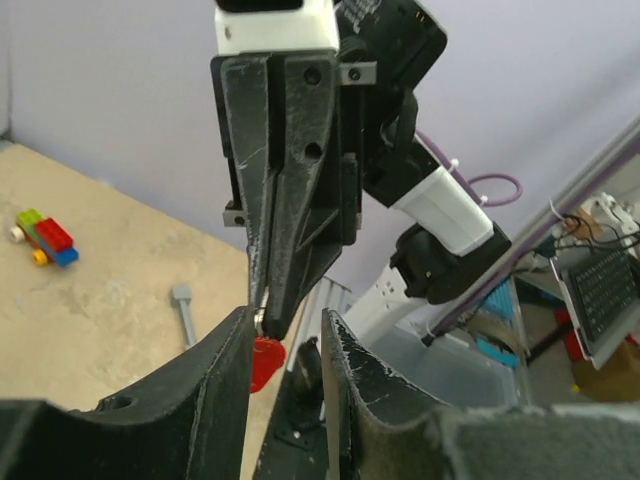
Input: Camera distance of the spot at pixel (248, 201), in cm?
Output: roughly 19.0 cm
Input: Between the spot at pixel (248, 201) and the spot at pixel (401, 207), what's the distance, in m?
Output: roughly 0.241 m
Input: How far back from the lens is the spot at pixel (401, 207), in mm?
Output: roughly 405 mm
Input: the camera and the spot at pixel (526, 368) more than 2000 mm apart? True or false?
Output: false
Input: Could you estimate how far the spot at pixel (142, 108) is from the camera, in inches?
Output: roughly 33.1 in
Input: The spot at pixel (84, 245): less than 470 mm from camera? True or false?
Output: false
